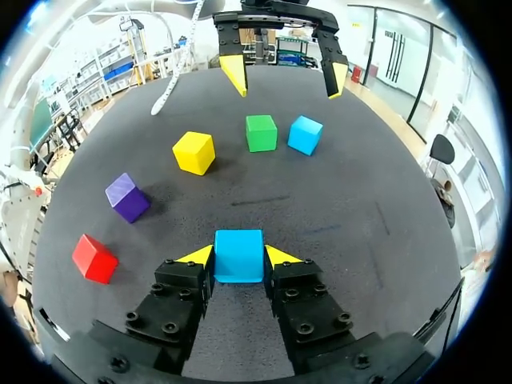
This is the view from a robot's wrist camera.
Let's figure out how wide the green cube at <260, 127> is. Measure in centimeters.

3.3

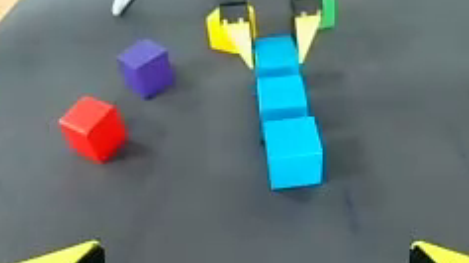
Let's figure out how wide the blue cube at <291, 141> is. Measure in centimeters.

2.9

